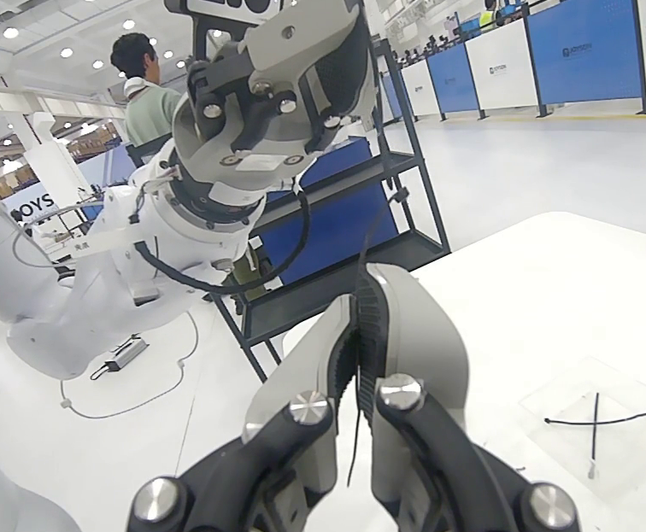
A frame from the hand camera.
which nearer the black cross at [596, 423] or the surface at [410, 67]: the black cross at [596, 423]
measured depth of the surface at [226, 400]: 2.04 metres
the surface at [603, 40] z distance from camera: 3.09 metres
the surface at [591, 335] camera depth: 0.45 metres
